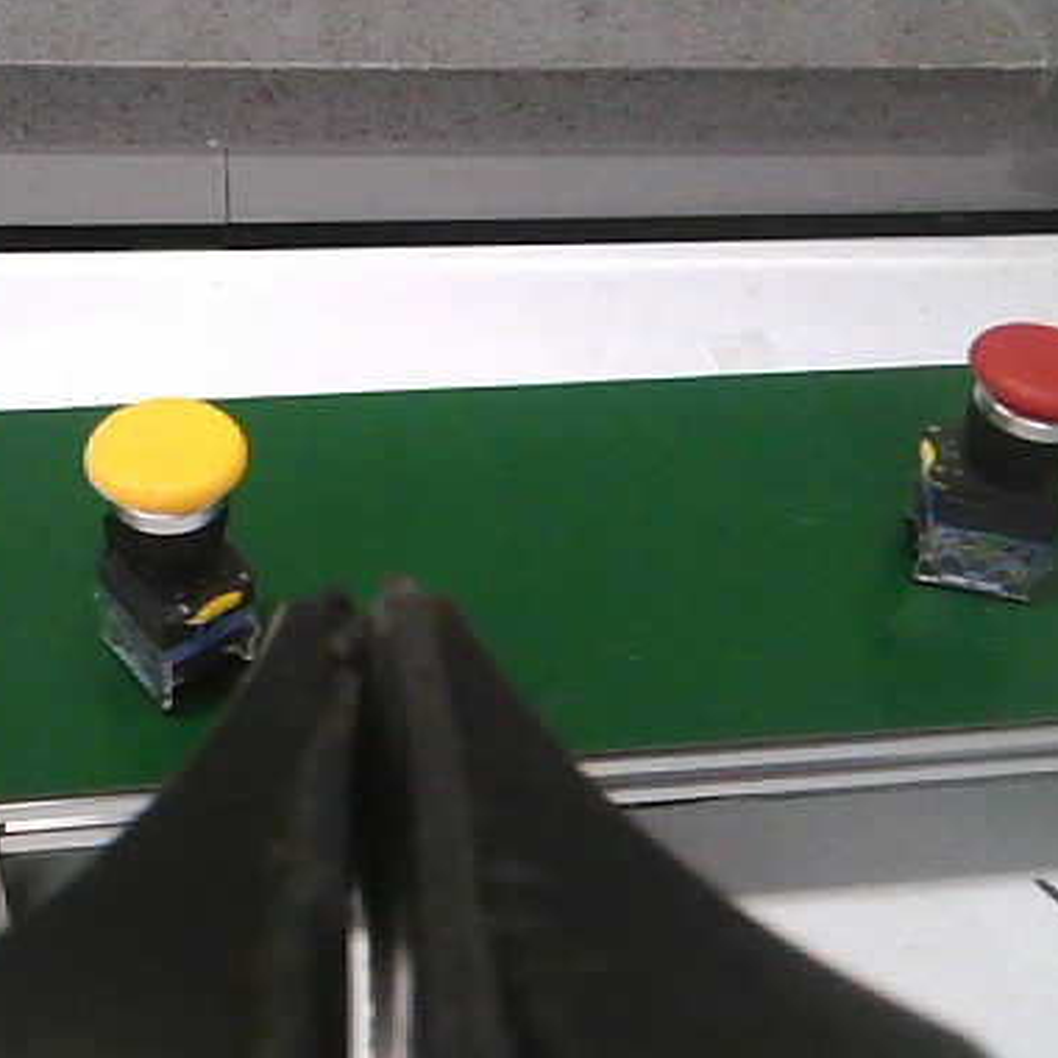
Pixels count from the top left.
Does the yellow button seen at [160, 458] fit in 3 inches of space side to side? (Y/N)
Y

